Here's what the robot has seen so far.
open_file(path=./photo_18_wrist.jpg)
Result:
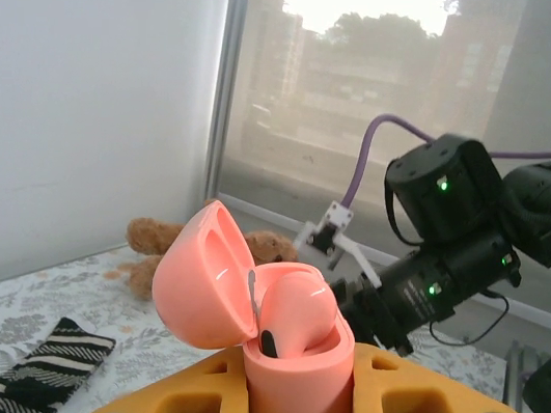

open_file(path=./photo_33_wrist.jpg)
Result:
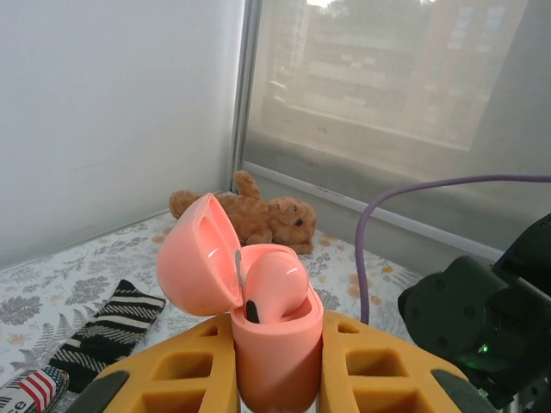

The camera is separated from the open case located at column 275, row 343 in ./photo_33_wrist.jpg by seven centimetres.
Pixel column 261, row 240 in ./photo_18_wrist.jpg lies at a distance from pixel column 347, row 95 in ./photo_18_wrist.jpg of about thirty-seven centimetres.
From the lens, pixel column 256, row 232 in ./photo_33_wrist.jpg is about seventy centimetres away.
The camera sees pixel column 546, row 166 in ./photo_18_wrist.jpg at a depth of thirty-four centimetres.
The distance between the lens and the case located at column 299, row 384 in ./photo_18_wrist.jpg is seven centimetres.
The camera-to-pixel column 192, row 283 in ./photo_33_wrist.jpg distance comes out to seven centimetres.
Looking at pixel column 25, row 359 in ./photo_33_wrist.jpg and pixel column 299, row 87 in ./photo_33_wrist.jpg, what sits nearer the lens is pixel column 25, row 359 in ./photo_33_wrist.jpg.
